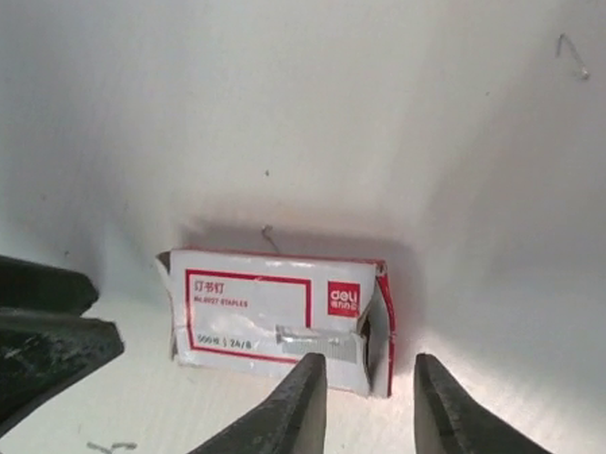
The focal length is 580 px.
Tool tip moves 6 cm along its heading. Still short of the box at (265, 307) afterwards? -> No.
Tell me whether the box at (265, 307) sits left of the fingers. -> Yes.
